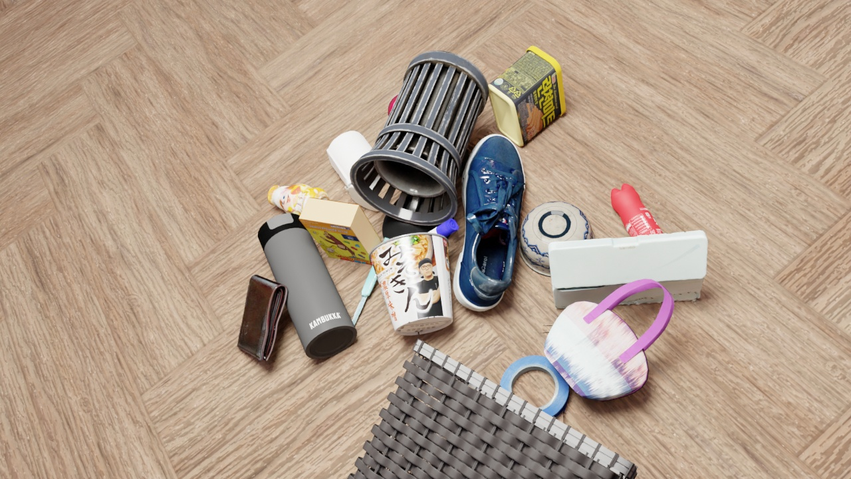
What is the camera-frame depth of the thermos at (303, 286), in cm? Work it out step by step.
Edges: (272, 217), (336, 354)
Physical size across the view ≈ 24.0 cm
Apparent size = √((336 − 272)² + (354 − 217)²) = 151 px
Focal length ≈ 610 px
Depth = focal length × physical size / apparent size = 610 × 24.0 / 151 = 97.0 cm
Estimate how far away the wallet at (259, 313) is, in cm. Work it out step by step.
Edges: (270, 279), (253, 358)
Physical size across the view ≈ 12.5 cm
Apparent size = √((270 − 253)² + (358 − 279)²) = 81 px
Depth = focal length × physical size / apparent size = 610 × 12.5 / 81 = 94.1 cm
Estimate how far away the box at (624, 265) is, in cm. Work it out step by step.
Edges: (550, 275), (707, 264)
Physical size across the view ≈ 21.0 cm
Apparent size = √((707 − 550)² + (275 − 264)²) = 157 px
Depth = focal length × physical size / apparent size = 610 × 21.0 / 157 = 81.6 cm
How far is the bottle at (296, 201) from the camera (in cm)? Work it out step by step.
Edges: (267, 198), (328, 198)
Physical size across the view ≈ 10.7 cm
Apparent size = 328 − 267 = 61 px
Depth = focal length × physical size / apparent size = 610 × 10.7 / 61 = 107.0 cm
